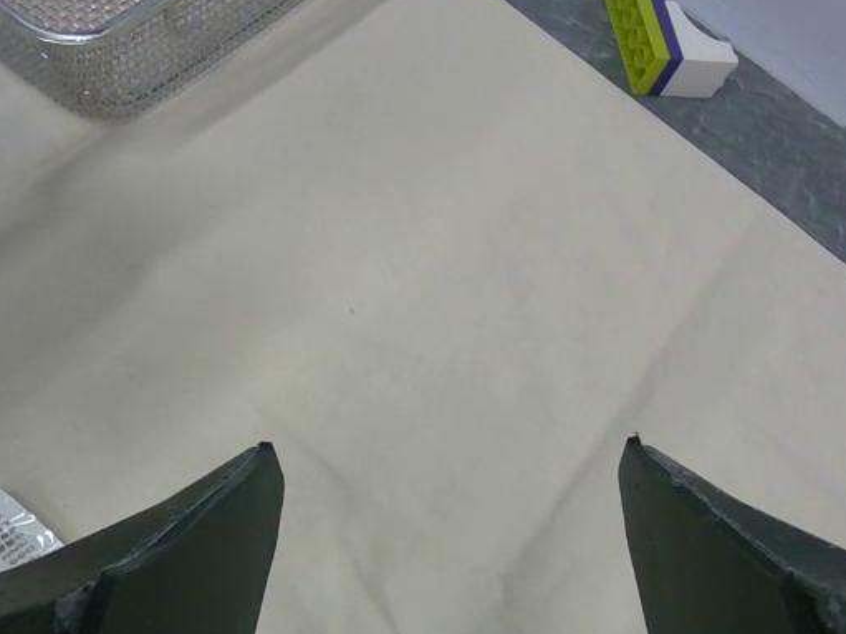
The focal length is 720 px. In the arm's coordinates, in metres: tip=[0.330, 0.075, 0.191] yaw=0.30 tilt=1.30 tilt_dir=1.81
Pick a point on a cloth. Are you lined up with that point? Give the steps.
Cloth: at (399, 262)
Spot straight below the gripper: (355, 575)
Gap right in the image ≈ 0.013 m
Gap up in the image ≈ 0.157 m
Image right, in the arm's axes = (cos(yaw), sin(yaw)) = (cos(0.30), sin(0.30)) = (0.955, 0.296)
Image up, in the arm's axes = (-sin(yaw), cos(yaw)) = (-0.296, 0.955)
Move = gap right × image right + gap up × image up = 0.013 × (0.955, 0.296) + 0.157 × (-0.296, 0.955) = (-0.034, 0.154) m
Target = tip + move = (0.330, 0.075) + (-0.034, 0.154) = (0.296, 0.229) m
Length of the move = √((-0.034)² + 0.154²) = 0.158 m
Lined up (within 0.02 m)? 0.158 ≥ 0.02, so no
